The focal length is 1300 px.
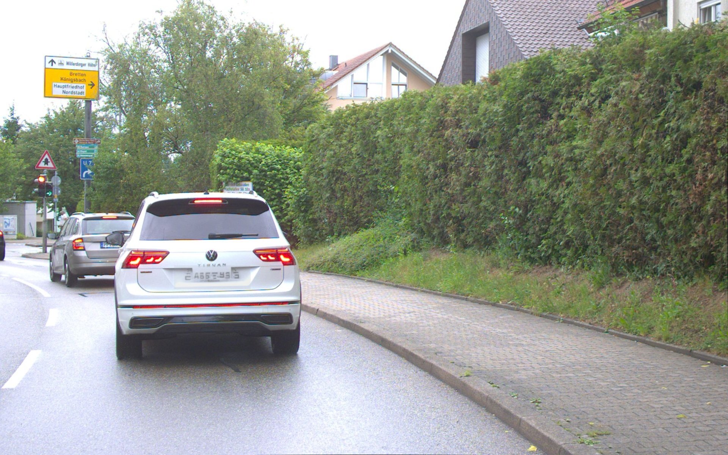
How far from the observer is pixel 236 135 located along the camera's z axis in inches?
1698

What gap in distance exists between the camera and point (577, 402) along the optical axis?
9214 mm

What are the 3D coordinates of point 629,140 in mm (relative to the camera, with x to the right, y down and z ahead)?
(2936, -896, 14220)

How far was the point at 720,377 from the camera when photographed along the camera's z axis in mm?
10264

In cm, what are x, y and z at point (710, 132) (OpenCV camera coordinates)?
(332, -85, 1237)

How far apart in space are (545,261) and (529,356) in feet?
20.9

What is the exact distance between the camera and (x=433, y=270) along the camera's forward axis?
2135cm

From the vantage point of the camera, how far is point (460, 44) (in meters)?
54.7

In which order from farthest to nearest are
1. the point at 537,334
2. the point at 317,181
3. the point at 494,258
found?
1. the point at 317,181
2. the point at 494,258
3. the point at 537,334

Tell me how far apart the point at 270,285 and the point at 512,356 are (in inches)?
91.7

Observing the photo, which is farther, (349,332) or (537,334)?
(349,332)

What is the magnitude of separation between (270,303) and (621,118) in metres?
4.98

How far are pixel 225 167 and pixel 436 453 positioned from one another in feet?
100

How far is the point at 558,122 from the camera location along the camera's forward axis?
1701 cm

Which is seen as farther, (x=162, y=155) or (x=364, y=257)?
(x=162, y=155)

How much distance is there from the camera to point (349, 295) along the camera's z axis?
19912mm

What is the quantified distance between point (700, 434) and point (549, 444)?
911 millimetres

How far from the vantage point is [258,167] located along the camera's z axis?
3621 cm

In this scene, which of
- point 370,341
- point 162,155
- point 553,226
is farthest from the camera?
point 162,155

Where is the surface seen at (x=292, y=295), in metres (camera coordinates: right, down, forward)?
(-0.64, 0.67, 12.08)

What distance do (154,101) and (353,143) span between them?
1627 centimetres

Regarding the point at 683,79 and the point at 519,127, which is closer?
the point at 683,79

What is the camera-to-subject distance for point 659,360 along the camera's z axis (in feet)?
37.2
